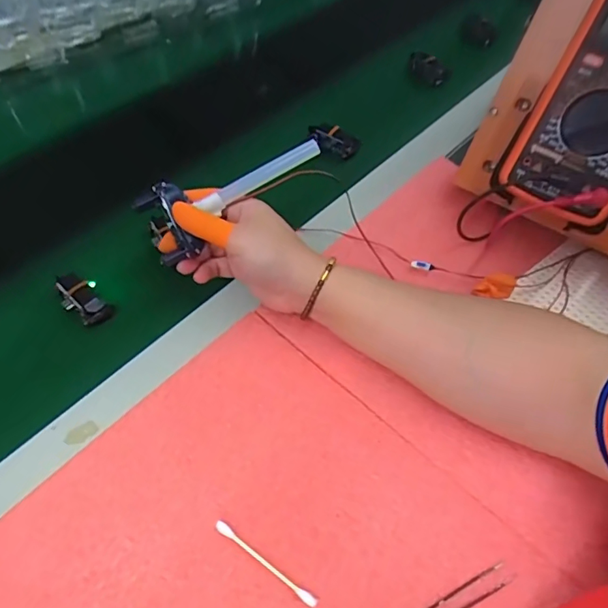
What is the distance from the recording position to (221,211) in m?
0.361

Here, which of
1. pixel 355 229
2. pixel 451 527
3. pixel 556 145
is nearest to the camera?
pixel 451 527

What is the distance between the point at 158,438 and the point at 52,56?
46.7 cm

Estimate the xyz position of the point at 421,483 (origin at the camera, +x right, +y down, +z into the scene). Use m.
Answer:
(0.078, 0.119, 0.324)

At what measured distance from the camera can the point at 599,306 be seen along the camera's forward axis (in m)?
0.407

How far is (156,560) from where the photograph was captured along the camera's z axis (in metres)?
0.290

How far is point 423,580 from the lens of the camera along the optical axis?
0.957ft

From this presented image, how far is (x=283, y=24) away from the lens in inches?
41.95

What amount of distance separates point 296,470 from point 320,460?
0.68 inches

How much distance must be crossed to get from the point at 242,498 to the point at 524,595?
17.7cm

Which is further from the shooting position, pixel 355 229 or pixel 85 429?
pixel 355 229

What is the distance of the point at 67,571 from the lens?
0.282 metres

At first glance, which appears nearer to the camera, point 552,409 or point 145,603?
point 145,603

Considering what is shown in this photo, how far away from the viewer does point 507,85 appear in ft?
1.164

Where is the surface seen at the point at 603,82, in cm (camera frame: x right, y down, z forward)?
(20.3, -15.0, 33.1)

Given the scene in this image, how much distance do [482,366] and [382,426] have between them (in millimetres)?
80

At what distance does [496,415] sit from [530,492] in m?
0.055

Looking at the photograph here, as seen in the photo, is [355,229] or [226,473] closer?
[226,473]

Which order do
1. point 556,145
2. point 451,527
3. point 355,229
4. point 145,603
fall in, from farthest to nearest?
point 355,229 → point 556,145 → point 451,527 → point 145,603

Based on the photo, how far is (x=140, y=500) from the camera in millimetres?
307

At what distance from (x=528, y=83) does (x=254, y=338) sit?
0.279 meters

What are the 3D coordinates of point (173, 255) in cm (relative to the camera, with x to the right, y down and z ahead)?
(-9.6, -3.6, 35.9)

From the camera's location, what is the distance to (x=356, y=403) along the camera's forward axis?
0.351 meters
